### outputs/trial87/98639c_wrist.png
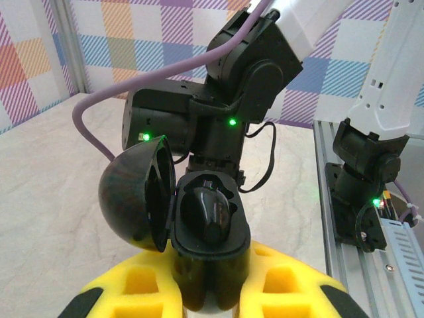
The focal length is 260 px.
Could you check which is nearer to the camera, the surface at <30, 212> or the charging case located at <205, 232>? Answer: Looks like the charging case located at <205, 232>.
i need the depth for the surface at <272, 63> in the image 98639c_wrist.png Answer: About 20.9 cm.
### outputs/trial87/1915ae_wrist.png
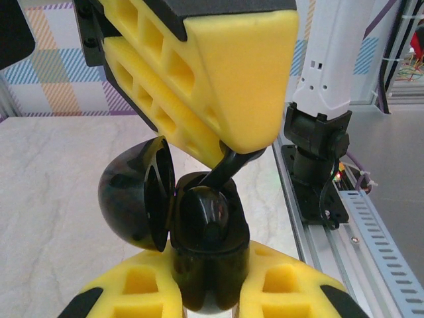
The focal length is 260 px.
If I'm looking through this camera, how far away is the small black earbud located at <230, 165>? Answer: About 7.9 cm.
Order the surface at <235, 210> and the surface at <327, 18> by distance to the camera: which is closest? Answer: the surface at <235, 210>
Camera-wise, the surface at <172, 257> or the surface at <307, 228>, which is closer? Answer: The surface at <172, 257>, I think.
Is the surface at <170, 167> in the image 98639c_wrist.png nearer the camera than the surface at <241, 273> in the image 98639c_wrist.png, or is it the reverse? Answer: The nearer one is the surface at <241, 273> in the image 98639c_wrist.png.
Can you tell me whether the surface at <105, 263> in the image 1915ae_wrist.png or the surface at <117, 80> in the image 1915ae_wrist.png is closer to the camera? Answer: Should be the surface at <117, 80> in the image 1915ae_wrist.png.
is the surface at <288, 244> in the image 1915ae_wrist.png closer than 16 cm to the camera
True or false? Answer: false
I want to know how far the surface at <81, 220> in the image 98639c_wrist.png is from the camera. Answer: Close to 39.9 cm.
